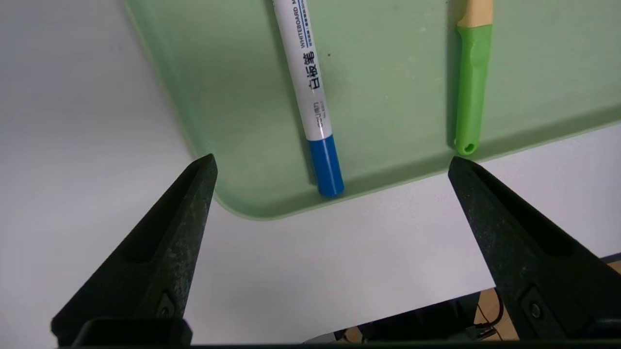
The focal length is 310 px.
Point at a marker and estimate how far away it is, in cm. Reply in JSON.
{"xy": [331, 176], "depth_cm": 18.9}
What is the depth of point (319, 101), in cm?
16.8
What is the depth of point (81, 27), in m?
0.155
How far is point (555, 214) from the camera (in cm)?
24.5
